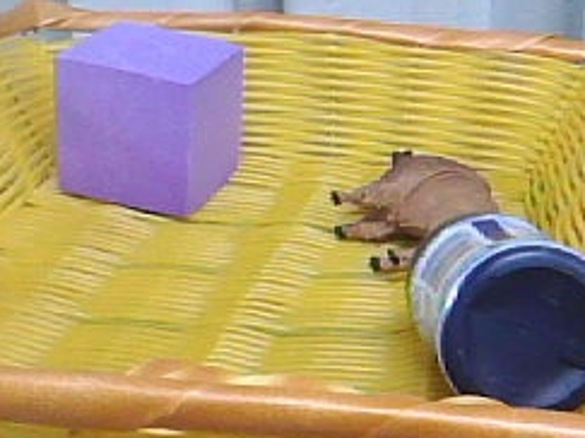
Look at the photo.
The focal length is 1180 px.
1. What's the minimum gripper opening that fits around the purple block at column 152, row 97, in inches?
Roughly 3.1 inches
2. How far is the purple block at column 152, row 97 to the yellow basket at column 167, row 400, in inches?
Roughly 10.9 inches
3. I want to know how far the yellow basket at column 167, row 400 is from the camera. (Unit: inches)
Roughly 8.5 inches
